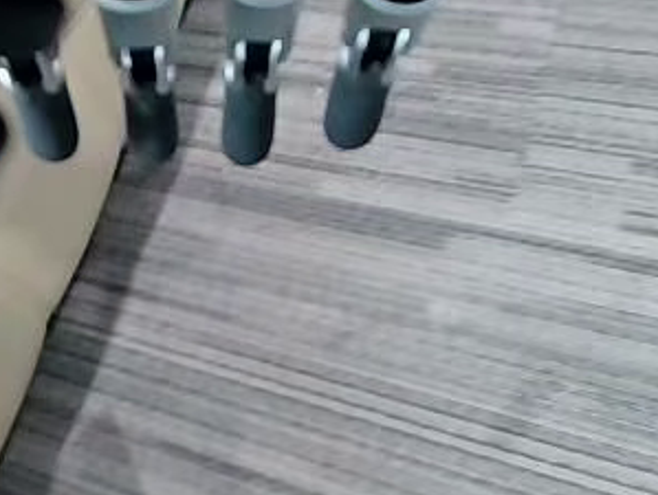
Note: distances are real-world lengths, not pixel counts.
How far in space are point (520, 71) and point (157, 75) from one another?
0.633 m

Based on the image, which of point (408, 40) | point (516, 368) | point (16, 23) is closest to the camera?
point (16, 23)

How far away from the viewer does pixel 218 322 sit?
0.656 m

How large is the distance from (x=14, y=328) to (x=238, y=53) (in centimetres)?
47.3

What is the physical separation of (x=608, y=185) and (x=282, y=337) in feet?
1.055

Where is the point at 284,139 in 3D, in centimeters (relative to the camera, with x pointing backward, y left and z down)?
(-73.2, 4.7, -11.3)

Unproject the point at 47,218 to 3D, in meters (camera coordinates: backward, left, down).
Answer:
(-0.586, 0.249, -0.026)

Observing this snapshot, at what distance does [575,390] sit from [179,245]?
37.7cm

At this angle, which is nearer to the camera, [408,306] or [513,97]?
[408,306]

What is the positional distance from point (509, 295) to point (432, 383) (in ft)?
0.341

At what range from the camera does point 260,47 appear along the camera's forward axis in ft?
0.523

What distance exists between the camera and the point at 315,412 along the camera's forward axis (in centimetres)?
61.4

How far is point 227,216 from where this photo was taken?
0.701 metres

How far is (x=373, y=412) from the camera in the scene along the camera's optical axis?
0.611 meters

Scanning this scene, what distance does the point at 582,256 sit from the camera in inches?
25.76

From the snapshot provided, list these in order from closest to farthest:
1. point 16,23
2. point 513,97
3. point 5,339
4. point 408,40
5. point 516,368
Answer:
point 16,23
point 408,40
point 5,339
point 516,368
point 513,97

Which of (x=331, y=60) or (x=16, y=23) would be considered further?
(x=331, y=60)

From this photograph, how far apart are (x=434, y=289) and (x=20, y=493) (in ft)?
1.389

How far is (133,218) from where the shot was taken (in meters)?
0.712

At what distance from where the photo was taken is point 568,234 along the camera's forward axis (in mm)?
664

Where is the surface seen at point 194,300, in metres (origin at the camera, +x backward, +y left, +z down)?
(-0.668, 0.131, 0.052)

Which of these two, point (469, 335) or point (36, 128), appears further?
point (469, 335)

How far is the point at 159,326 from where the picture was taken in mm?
659
